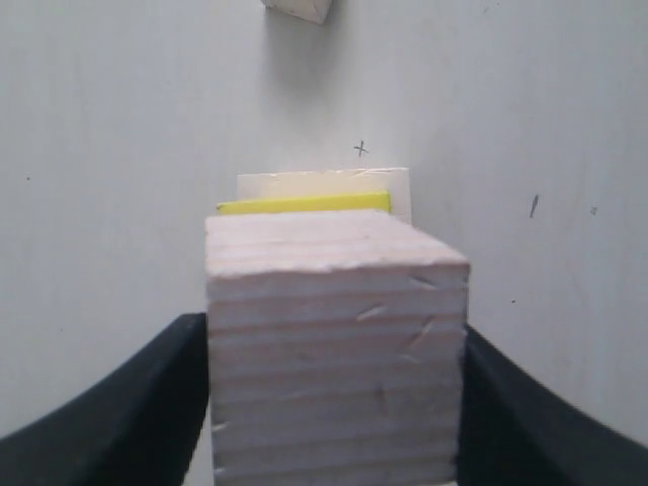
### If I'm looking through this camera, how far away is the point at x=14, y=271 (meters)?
0.343

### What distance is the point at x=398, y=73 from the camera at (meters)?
0.298

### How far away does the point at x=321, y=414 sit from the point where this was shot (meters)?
0.094

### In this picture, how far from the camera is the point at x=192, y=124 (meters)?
0.319

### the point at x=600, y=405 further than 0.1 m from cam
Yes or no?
yes

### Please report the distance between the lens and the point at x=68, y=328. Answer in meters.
0.340

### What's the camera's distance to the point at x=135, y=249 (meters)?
0.329

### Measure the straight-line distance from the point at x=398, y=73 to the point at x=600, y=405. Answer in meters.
0.227

